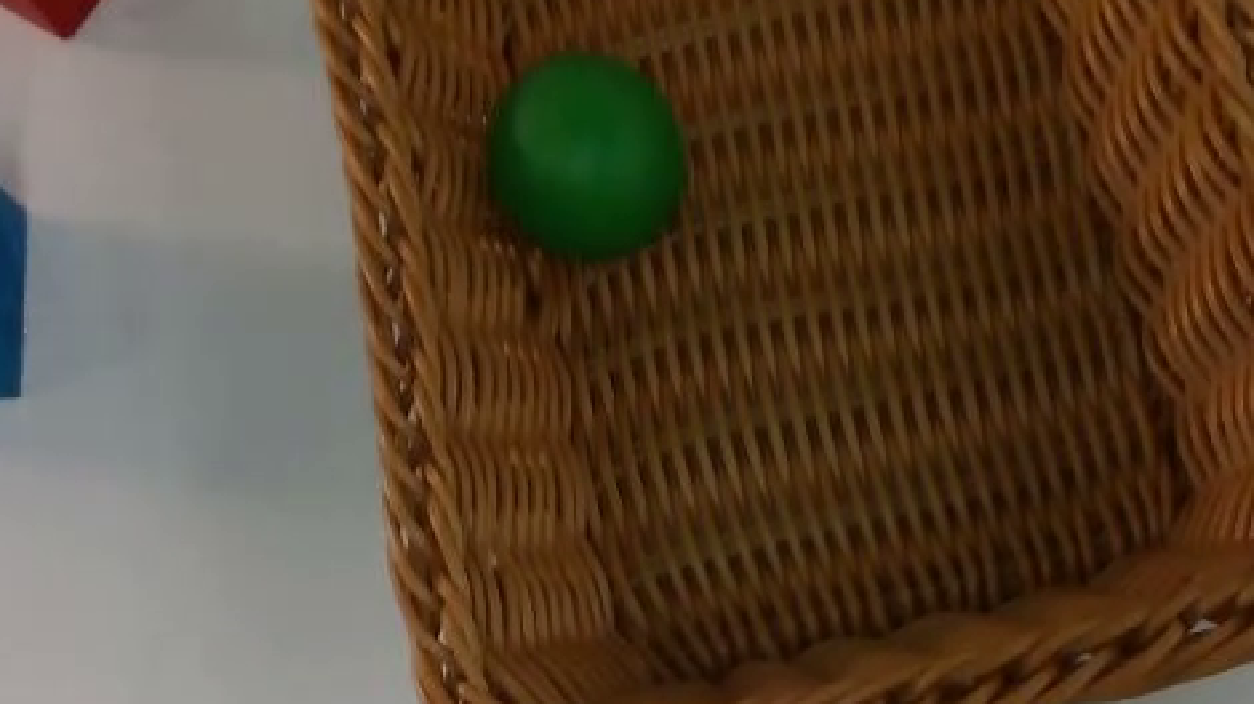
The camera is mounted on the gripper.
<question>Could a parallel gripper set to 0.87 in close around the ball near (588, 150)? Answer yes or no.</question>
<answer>No</answer>
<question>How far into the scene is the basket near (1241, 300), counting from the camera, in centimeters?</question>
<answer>33.0 cm</answer>
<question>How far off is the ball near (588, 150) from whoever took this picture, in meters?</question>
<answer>0.344 m</answer>
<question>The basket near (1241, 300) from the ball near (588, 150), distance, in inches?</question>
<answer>5.4 in</answer>
